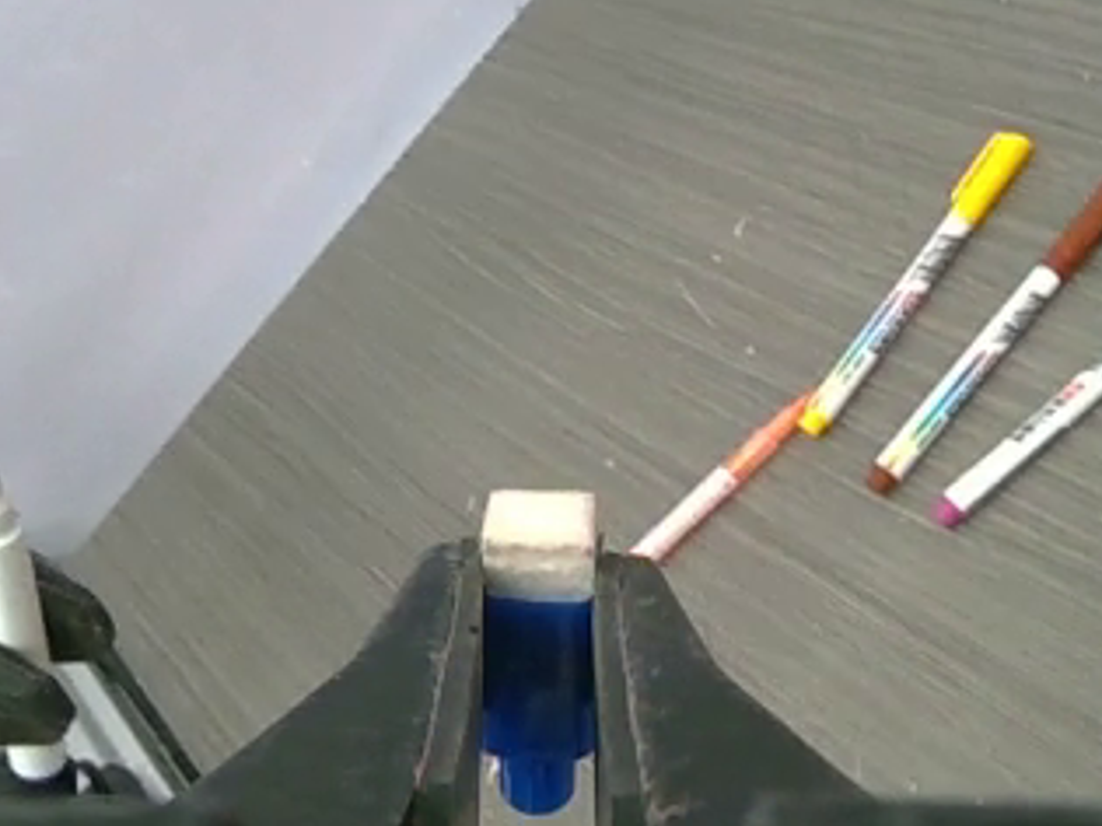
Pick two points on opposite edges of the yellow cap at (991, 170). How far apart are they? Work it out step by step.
Real size ≈ 3.9 cm
Opposite edges: (957, 216), (1019, 135)
Size in the image = √((1019 − 957)² + (216 − 135)²) = 102 px
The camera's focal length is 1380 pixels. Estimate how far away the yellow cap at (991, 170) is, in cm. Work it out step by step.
Distance from the camera = focal length × real size / size in the image = 1380 × 3.9 / 102 = 52.8 cm
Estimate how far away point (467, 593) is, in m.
0.128
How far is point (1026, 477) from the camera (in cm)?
46.0
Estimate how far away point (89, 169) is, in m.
0.725
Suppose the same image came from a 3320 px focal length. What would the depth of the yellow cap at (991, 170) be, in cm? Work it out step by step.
Distance from the camera = focal length × real size / size in the image = 3320 × 3.9 / 102 = 126.9 cm
